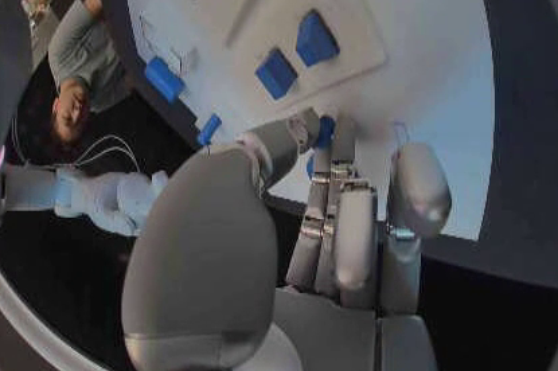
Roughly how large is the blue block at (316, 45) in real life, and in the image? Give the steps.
Real size: about 2.0 cm
Opposite edges: (301, 21), (325, 60)
Size in the image = sqrt((325 - 301)^2 + (60 - 21)^2) = 46 px
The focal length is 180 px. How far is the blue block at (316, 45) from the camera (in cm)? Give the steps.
Depth = focal length * real size / size in the image = 180 * 2.0 / 46 = 7.8 cm
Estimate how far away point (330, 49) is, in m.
0.082
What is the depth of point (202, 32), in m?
0.137
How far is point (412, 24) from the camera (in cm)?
5.8
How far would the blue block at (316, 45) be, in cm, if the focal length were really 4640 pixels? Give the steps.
Depth = focal length * real size / size in the image = 4640 * 2.0 / 46 = 201.7 cm
